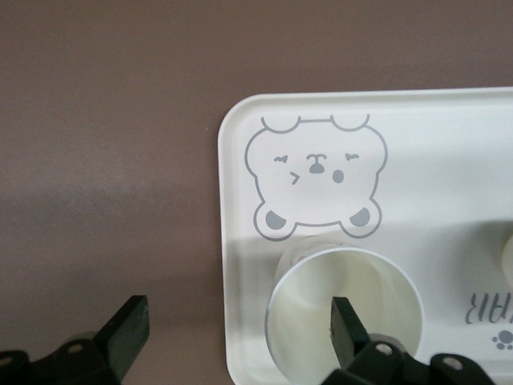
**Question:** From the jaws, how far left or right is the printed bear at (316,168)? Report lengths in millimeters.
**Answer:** Right: 52 millimeters

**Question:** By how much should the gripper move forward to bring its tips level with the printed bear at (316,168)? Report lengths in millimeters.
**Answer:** 71 millimeters

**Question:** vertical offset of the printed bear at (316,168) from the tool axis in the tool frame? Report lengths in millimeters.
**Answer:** Up: 77 millimeters

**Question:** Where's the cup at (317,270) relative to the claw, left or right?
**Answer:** Right

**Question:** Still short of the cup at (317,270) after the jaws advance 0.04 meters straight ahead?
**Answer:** Yes

